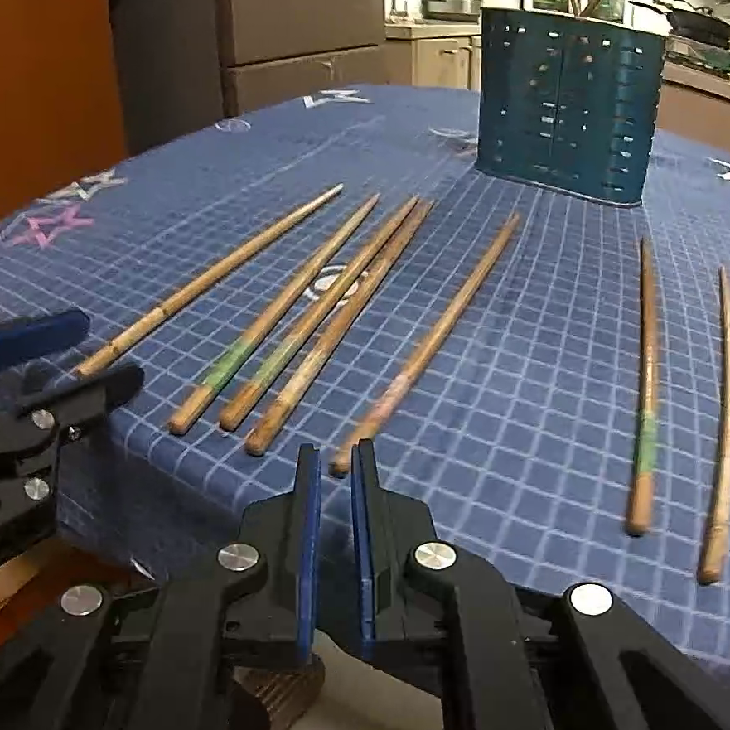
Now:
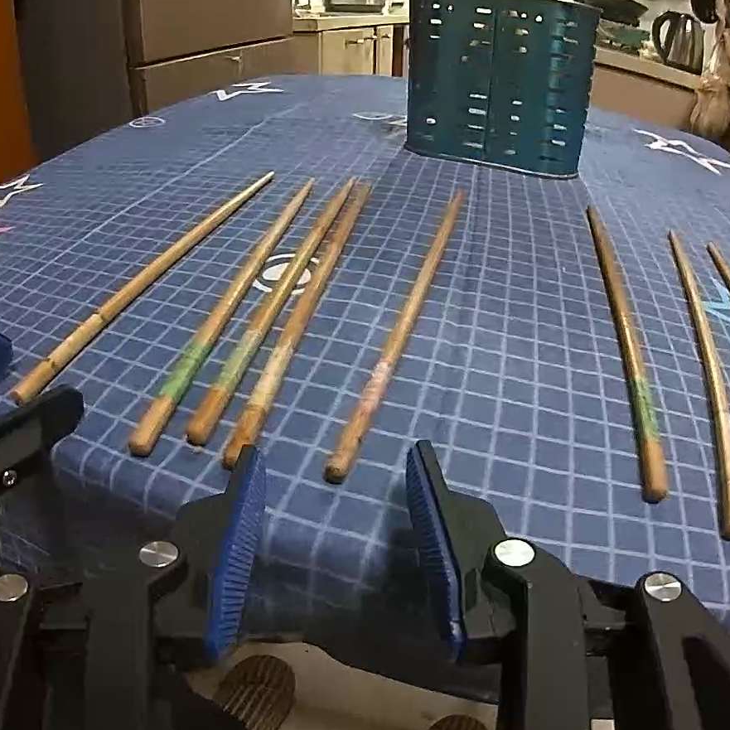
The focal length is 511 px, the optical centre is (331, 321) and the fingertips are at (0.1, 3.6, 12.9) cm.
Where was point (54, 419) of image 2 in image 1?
[115, 390]
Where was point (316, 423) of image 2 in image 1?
[334, 423]
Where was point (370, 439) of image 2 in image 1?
[377, 442]
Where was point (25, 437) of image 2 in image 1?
[90, 400]
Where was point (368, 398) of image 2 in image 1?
[382, 405]
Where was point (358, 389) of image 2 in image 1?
[377, 397]
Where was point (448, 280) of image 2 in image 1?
[486, 302]
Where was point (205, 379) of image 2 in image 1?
[245, 374]
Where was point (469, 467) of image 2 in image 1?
[461, 479]
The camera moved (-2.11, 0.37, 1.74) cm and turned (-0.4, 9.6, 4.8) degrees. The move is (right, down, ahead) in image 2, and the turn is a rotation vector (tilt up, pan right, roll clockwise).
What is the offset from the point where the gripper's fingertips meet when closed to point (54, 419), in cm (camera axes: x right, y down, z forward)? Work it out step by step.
In image 1: (115, 390)
Lens distortion: too large to triangulate
Depth by eye ≈ 14.2 cm
Right of the camera ≈ -8.8 cm
Down from the camera ≈ 3.1 cm
Offset = (right, down, depth) − fingertips = (-8.8, 3.1, 14.2) − (0.1, 3.6, 12.9) = (-8.9, -0.5, 1.3) cm
If I closed now, would that point be between the fingertips? no
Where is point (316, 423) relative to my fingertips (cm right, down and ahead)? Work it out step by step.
In image 1: (334, 423)
Lens distortion: small
Without the rotation = (334, 423) rotated by (0.4, -9.6, -4.8) degrees = (256, 423)
Shift in x = 256 − 316 = -60 px
Pixels from centre = 256 − 331 = -75 px
Depth = (focal length × move right − pixels from centre × move ahead) / shift = (511 × (-2.11) − (-75) × 1.74) / (-60) = (-1078.21 − (-130.5)) / (-60) = -947.71 / (-60) = 15.8 cm
Right of the camera = (x − centre x) × depth / focal length = (316 − 331) × 15.8 / 511 = -0.5 cm
Down from the camera = (y − centre y) × depth / focal length = (423 − 321) × 15.8 / 511 = 3.2 cm
Offset = (right, down, depth) − fingertips = (-0.5, 3.2, 15.8) − (0.1, 3.6, 12.9) = (-0.6, -0.4, 2.9) cm
If I closed now, would that point be between the fingertips? no
